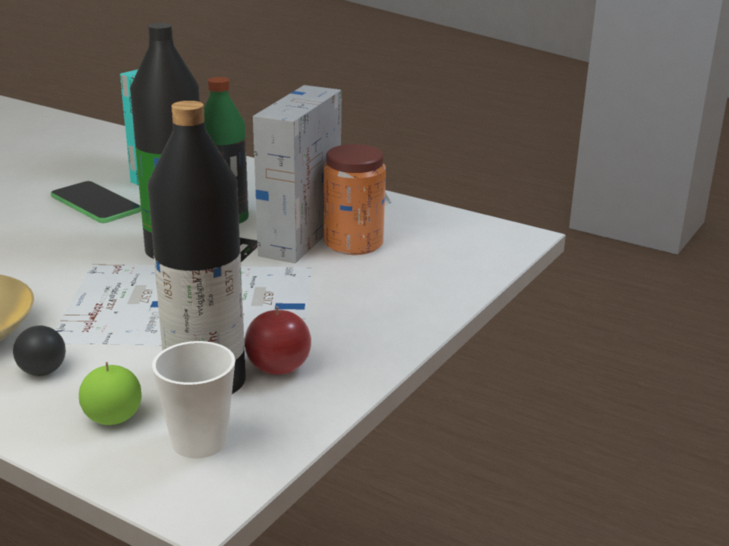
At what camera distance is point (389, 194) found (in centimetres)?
157.9

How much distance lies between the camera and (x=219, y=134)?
54.87 inches

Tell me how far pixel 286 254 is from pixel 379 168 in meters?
0.172

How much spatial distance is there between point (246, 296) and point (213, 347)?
0.948ft

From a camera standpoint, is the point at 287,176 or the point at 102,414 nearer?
the point at 102,414

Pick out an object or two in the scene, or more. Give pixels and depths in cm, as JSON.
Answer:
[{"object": "phone", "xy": [96, 202], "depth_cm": 151.0}, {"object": "ball", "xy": [39, 350], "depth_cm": 105.5}]

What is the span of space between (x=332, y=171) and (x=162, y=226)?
0.408 meters

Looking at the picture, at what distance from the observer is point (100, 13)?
576.5 centimetres

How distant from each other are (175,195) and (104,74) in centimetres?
387.8

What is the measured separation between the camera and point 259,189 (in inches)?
51.96

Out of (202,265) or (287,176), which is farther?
(287,176)

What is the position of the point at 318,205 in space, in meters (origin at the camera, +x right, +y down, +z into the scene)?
(-0.065, -0.095, 1.386)

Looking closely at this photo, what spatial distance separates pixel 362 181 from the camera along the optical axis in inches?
52.03

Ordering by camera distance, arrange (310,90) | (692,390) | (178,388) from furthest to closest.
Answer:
1. (692,390)
2. (310,90)
3. (178,388)

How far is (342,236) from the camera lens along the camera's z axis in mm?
1360

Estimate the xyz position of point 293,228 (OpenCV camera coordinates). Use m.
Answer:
(-0.095, -0.060, 1.325)

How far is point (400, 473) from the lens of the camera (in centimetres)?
198.3

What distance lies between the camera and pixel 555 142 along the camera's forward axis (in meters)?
3.829
